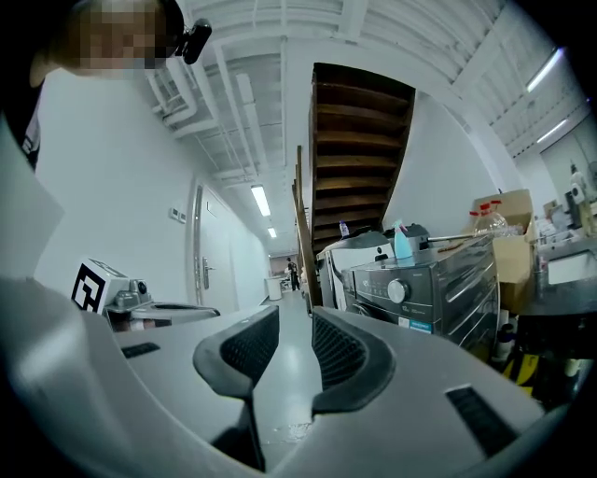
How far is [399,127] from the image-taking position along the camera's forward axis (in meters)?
1.241

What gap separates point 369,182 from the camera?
68.30 inches

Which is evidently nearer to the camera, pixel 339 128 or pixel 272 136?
pixel 339 128

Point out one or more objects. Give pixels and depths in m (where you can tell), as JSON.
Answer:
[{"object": "wooden staircase", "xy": [359, 150], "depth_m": 1.474}, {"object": "grey floor", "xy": [285, 373]}]

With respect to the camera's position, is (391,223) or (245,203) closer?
(391,223)

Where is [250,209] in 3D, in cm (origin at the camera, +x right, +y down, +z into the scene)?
(-122.1, -72.6, 345.9)

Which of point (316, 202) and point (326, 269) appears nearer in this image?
point (326, 269)

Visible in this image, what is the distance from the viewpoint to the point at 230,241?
7.423ft

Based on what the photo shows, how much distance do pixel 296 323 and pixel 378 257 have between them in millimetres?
1778

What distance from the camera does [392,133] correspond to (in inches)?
52.53

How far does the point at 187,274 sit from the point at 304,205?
1912mm

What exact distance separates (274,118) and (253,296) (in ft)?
10.595

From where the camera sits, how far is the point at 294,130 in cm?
137.8

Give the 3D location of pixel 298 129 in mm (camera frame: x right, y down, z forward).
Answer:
(-2, -1239, 1373)

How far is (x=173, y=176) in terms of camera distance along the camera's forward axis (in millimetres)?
1003

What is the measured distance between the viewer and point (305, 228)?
222.9 centimetres

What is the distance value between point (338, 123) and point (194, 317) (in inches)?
70.39

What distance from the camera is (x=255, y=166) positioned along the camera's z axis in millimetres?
1785
